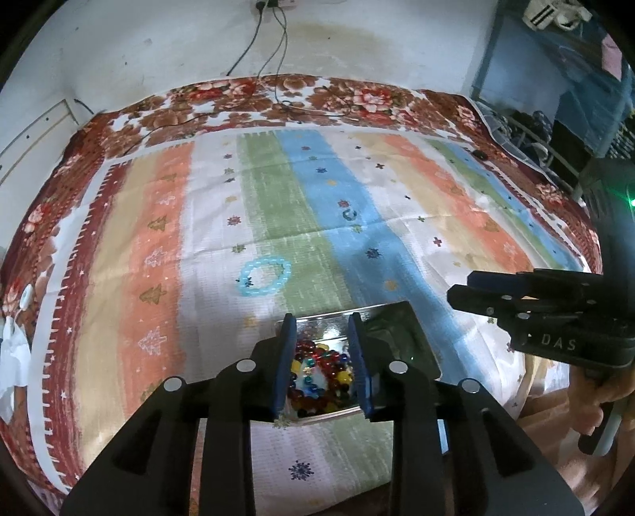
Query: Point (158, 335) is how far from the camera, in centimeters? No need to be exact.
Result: 24 cm.
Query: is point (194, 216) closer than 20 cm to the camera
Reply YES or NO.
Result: NO.
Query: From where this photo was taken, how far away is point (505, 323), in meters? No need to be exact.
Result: 0.11 m.
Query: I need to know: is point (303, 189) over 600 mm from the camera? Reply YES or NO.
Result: NO.
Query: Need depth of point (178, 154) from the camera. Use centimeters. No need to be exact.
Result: 48 cm.
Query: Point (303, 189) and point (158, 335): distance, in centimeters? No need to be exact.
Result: 34 cm.
